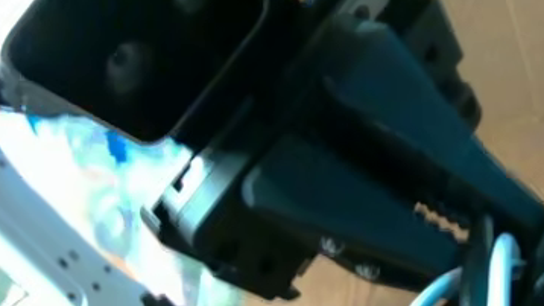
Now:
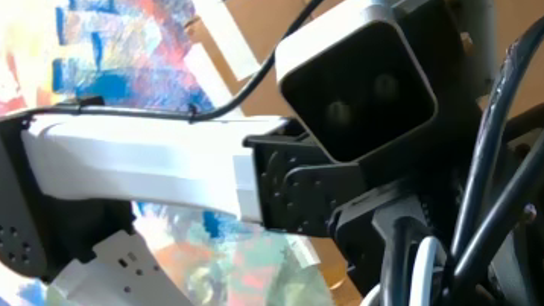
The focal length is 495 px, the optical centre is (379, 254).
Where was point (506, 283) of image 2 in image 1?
moved
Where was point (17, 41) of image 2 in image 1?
out of view
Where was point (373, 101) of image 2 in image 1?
moved
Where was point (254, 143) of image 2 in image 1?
moved
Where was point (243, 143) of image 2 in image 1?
moved
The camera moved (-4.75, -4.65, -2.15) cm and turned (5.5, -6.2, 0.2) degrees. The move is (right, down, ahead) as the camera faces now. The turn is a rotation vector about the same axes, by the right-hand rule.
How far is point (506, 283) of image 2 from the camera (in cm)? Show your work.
Match in image 1: it moved, so can't triangulate
Depth ≈ 15.6 cm
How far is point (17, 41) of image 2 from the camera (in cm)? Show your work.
Match in image 1: out of view, so can't triangulate
Depth ≈ 87.6 cm
